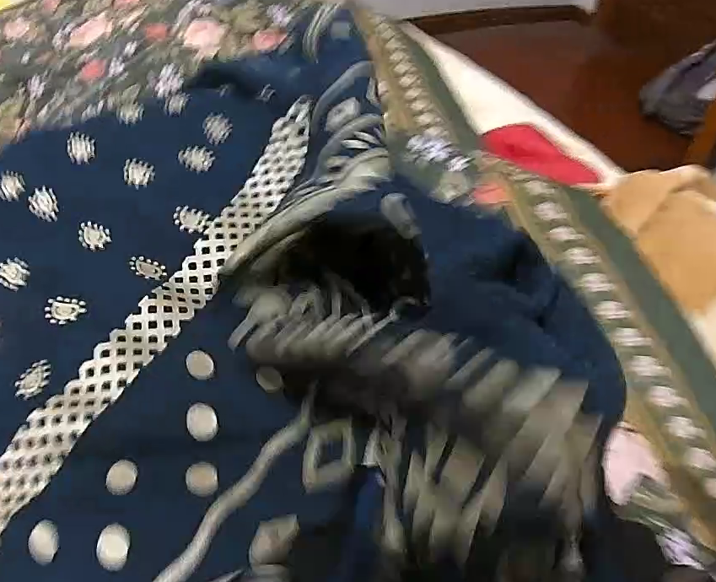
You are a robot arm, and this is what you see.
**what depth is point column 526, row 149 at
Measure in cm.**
It's about 41 centimetres away.

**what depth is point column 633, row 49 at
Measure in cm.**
It's about 165 centimetres away.

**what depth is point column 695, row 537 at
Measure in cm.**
It's about 17 centimetres away.

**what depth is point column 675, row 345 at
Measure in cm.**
It's about 24 centimetres away.

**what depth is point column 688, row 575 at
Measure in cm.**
It's about 6 centimetres away.

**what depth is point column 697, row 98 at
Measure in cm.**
It's about 118 centimetres away.

